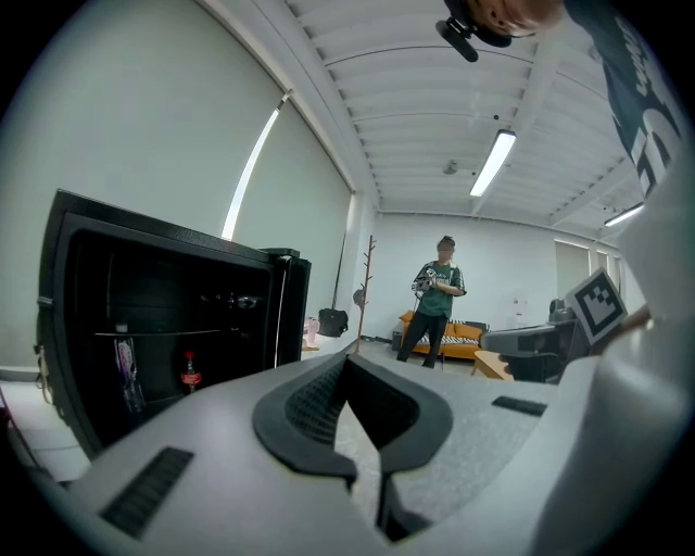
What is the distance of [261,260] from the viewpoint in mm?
294

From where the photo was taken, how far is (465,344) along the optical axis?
2.084m

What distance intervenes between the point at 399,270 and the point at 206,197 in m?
3.057

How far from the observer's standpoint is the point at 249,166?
2.838 feet

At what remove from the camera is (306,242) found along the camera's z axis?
1.604m

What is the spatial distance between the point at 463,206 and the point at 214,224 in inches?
149.88

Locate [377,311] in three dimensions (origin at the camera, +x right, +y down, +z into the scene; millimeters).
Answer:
(608, 705, 3173)

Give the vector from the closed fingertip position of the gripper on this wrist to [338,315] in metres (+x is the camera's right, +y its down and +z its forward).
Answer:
(-0.111, 0.437, 1.867)

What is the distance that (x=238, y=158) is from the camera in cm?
78.1

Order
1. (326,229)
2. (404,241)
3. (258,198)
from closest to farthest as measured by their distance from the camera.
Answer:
(258,198) → (326,229) → (404,241)

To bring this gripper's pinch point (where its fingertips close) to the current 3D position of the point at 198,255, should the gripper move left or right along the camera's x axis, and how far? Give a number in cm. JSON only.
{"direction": "left", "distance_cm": 22.1}

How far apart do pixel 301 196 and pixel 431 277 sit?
1536 mm

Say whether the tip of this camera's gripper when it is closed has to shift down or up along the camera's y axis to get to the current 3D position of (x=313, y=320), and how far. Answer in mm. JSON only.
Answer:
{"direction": "down", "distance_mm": 404}

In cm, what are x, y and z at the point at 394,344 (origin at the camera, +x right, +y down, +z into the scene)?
(85.2, 123.0, 271.7)

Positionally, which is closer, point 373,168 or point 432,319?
point 432,319

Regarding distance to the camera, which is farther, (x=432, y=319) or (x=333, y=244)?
(x=333, y=244)

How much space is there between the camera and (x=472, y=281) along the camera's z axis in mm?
2637

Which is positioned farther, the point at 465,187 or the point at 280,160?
the point at 465,187

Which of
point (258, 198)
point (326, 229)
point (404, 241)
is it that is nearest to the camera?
point (258, 198)

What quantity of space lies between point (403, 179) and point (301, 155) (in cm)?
187.6

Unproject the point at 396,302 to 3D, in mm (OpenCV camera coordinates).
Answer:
(975, 521, 3079)

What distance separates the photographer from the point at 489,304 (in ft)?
8.112

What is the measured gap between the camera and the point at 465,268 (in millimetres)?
2715

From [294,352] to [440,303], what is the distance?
5.522ft

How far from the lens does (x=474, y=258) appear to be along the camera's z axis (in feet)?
8.759

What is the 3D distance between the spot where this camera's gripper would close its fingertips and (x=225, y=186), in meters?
1.130

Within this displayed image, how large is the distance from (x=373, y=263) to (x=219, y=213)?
2.843 metres
